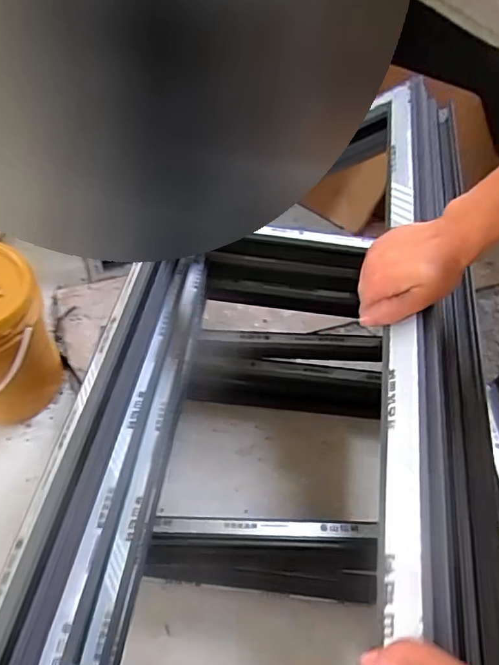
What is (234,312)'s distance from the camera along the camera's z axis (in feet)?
4.921

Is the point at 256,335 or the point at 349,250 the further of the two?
the point at 256,335

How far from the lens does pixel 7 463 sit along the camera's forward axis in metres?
1.208

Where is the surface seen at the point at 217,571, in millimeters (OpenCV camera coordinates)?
(-60, 455, 956)

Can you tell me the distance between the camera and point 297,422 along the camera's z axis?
1.327 metres

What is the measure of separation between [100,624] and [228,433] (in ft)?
2.146

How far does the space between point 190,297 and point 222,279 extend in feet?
0.509

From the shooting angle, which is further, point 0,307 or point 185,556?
point 0,307

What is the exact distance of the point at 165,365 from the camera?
3.025 feet

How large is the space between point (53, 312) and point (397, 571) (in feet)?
4.487

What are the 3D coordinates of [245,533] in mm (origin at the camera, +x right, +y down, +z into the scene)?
(-7, 365, 915)

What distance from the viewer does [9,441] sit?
124.1 centimetres

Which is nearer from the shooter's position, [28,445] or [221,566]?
[221,566]

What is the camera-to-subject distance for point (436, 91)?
2.129m

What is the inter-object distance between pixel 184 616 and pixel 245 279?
728 millimetres

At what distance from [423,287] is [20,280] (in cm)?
92.2

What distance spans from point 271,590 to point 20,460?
66.3 centimetres

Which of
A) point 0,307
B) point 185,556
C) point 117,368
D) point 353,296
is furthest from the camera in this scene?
point 353,296

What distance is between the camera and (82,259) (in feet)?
5.335

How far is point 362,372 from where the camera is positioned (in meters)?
1.245

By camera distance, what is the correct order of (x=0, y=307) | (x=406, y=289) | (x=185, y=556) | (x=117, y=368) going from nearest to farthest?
1. (x=406, y=289)
2. (x=117, y=368)
3. (x=185, y=556)
4. (x=0, y=307)

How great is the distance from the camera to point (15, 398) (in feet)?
4.138

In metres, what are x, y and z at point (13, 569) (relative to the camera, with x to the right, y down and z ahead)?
(-0.264, 0.267, 0.564)
